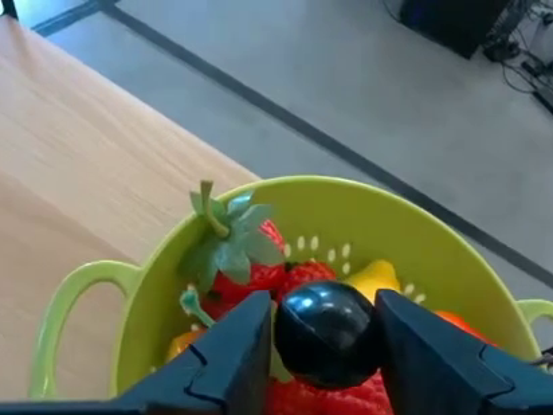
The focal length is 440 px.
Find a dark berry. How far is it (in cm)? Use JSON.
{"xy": [322, 337], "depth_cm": 9.4}
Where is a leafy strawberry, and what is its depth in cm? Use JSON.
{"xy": [240, 259], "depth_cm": 14.7}
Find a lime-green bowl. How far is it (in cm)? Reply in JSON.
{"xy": [440, 255], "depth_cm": 18.5}
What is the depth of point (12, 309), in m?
0.19
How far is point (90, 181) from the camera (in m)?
0.23
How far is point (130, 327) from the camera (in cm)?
13.4
